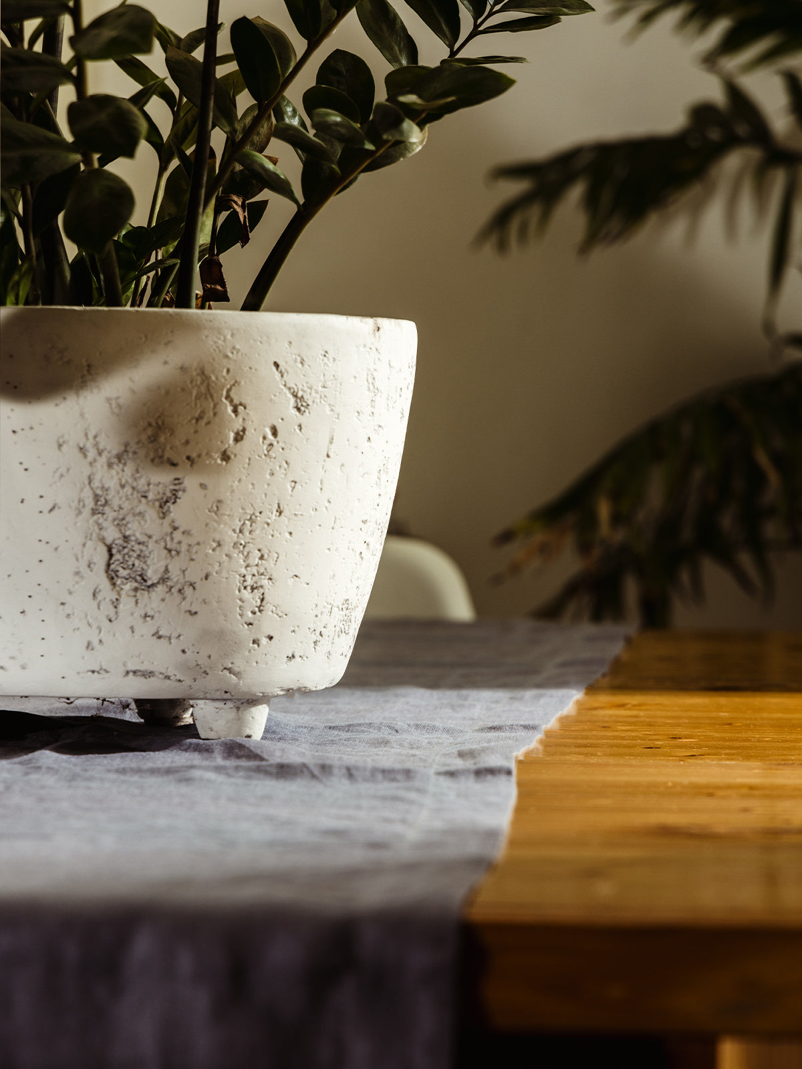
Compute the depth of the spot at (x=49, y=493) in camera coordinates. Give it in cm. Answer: Its depth is about 81.0 cm.
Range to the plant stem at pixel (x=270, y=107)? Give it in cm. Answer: The depth is 86.9 cm.
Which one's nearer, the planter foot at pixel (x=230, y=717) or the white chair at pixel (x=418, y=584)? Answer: Pretty sure it's the planter foot.
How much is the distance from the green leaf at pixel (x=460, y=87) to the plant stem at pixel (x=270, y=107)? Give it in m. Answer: Estimated: 0.112 m.
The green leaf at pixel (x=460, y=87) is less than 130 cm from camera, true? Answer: Yes
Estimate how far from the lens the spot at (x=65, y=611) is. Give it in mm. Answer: Roughly 822 mm from the viewpoint.
